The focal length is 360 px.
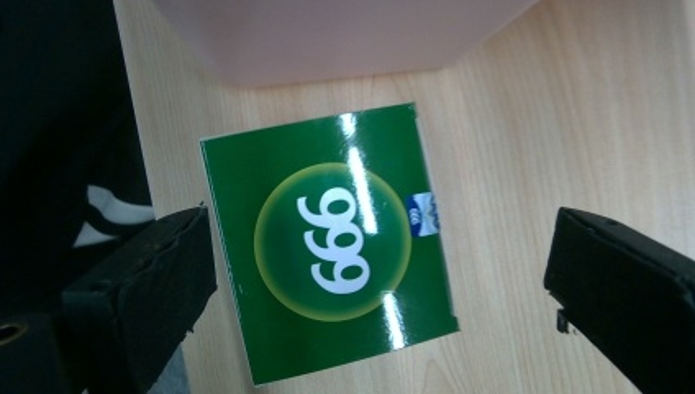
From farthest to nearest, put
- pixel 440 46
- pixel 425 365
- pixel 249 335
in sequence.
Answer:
pixel 425 365 → pixel 440 46 → pixel 249 335

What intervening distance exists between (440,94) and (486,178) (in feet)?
0.186

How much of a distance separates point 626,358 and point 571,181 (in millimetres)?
183

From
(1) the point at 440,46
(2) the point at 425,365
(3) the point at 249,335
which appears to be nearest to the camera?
(3) the point at 249,335

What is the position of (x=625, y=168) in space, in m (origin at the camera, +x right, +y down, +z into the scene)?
(0.180, -0.018, 0.229)

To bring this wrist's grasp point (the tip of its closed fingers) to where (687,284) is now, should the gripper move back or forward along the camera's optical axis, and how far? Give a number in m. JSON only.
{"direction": "back", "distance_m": 0.056}

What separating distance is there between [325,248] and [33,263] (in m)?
0.270

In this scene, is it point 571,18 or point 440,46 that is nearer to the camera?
point 440,46

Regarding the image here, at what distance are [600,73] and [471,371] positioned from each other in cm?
20.4

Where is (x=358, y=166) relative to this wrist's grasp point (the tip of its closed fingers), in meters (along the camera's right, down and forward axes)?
(-0.005, -0.017, 0.014)

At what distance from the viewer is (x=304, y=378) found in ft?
0.636

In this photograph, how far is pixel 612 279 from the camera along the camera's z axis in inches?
2.73

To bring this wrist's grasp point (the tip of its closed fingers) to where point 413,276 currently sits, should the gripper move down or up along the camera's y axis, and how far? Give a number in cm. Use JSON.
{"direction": "down", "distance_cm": 2.2}

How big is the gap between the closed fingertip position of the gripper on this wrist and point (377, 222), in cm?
1.6

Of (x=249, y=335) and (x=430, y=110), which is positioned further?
(x=430, y=110)

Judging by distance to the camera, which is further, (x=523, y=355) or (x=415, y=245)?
(x=523, y=355)

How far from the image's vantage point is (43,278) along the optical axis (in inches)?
10.96

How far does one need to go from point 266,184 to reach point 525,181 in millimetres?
167

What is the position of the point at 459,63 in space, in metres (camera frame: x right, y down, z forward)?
(0.067, -0.079, 0.211)

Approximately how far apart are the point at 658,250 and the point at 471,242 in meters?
0.148

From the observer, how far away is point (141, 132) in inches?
7.22

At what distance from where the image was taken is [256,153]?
122mm

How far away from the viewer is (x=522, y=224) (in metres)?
0.217

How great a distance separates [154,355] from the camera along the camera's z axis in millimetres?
65

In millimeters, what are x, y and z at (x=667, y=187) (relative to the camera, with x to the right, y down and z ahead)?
(212, -6, 234)

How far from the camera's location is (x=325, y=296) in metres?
0.125

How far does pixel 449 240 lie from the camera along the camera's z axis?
20.9 centimetres
